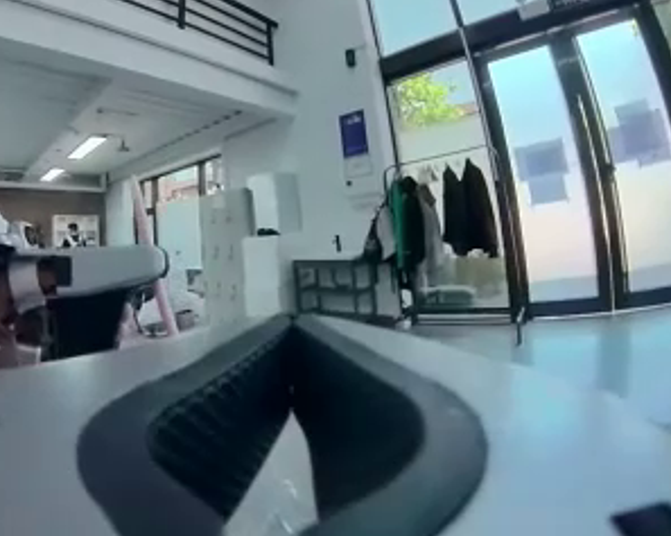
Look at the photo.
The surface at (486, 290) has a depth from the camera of 3.20 metres.
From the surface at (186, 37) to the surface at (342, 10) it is 1.76 metres.
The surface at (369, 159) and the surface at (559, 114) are 1.77 metres apart.
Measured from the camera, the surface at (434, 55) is 2.81 metres away.
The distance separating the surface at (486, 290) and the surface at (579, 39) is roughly 2.41 metres.
